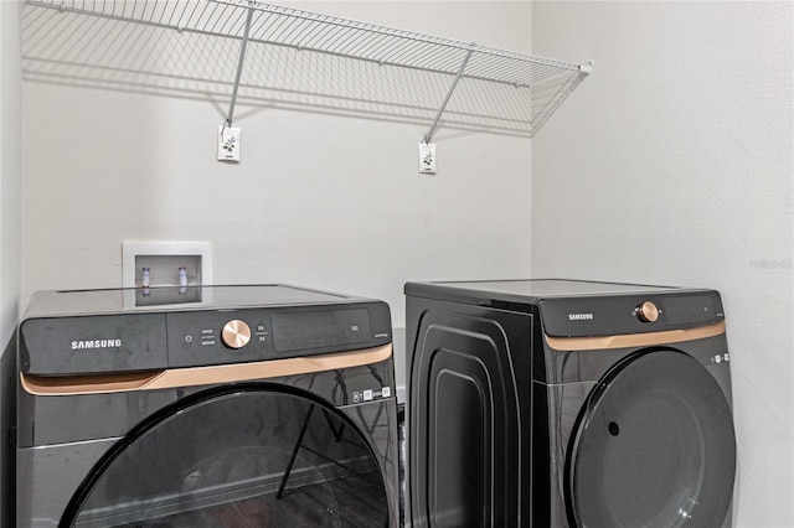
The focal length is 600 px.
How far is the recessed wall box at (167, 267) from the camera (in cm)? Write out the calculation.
Edge pixels: (121, 263), (213, 263)
Physical span ≈ 25.3 cm
Span in pixels = 213 - 121 = 92 px
Depth = focal length × physical span / span in pixels = 600 × 25.3 / 92 = 165.0 cm
